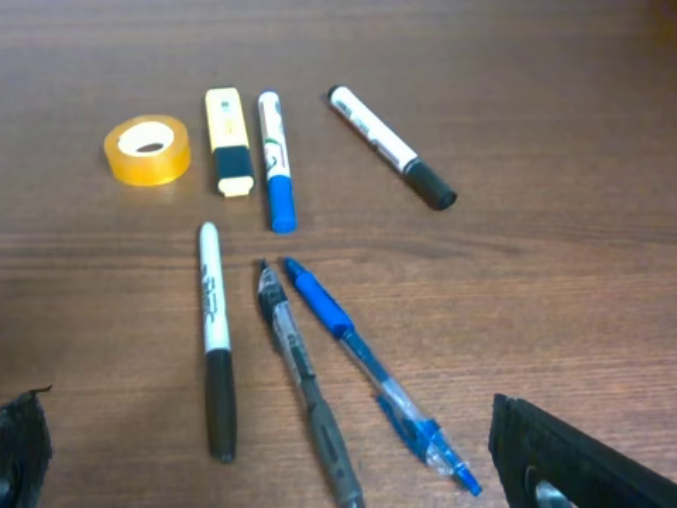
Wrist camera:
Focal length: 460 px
the blue pen at x=421, y=432 along-axis offset from fingertips: 7.6 cm
the blue pen at x=421, y=432 left or right of hand: Right
the yellow highlighter sideways correction: Left by 3.2 cm
left or right from the jaws to the black cap at x=421, y=177: Right
